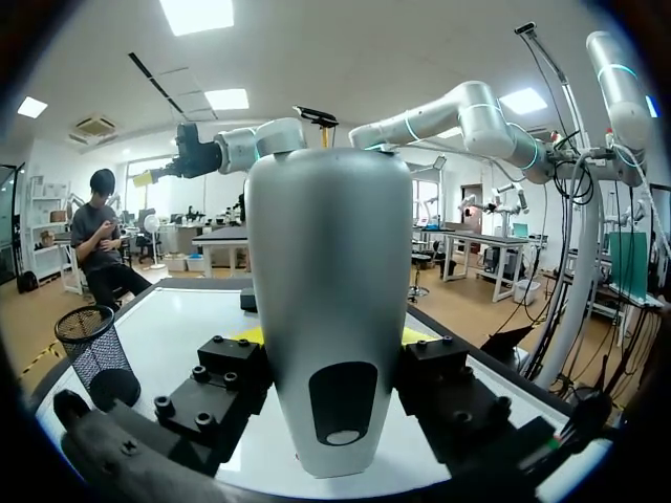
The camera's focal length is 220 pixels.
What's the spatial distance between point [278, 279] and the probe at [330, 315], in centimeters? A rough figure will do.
2 centimeters

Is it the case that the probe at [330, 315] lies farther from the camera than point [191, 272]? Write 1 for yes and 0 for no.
0

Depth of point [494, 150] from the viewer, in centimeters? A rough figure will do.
38 centimeters

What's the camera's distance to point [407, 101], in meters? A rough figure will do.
2.57 meters

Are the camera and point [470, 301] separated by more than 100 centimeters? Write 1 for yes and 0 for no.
1

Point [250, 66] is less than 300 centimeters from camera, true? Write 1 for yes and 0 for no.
1

